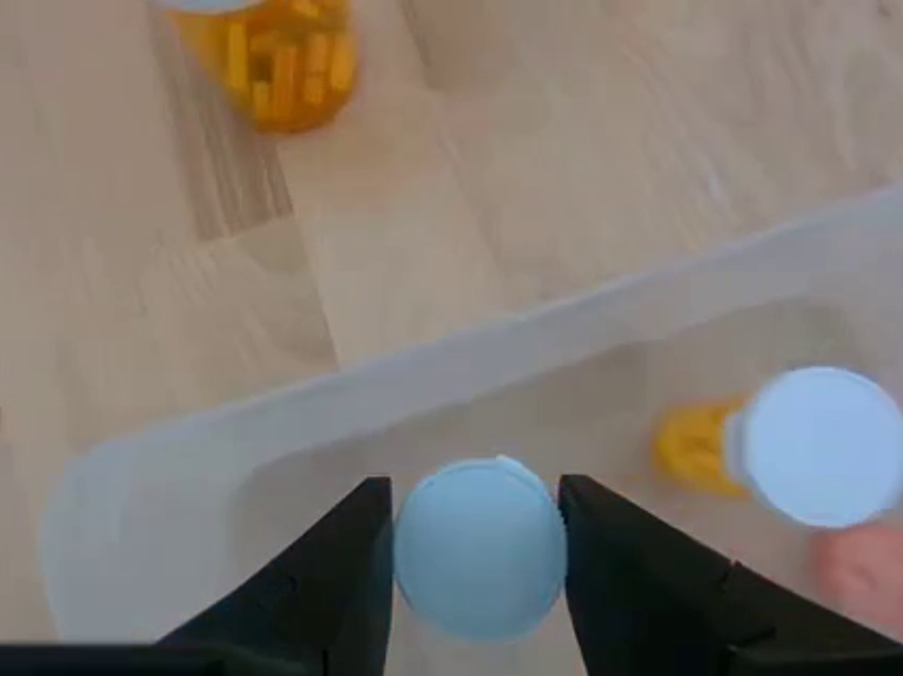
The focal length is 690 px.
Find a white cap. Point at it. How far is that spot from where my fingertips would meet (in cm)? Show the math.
Where the fingertips would meet: pixel (472, 503), depth ≈ 10.9 cm
White cap: pixel (819, 433), depth ≈ 11.0 cm
Ahead = object depth − fingertip depth = 11.0 − 10.9 = 0.1 cm
Right of the fingertips ≈ 5.6 cm
Down from the fingertips ≈ -1.1 cm
Straight-line distance = √(ahead² + right² + down²) = √(0.1² + 5.6² + (-1.1)²) = 5.7 cm
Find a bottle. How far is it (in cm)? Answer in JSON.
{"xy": [272, 45], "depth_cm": 17.1}
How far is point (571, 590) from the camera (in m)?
0.10
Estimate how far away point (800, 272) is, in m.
0.17
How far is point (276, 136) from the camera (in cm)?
18.7
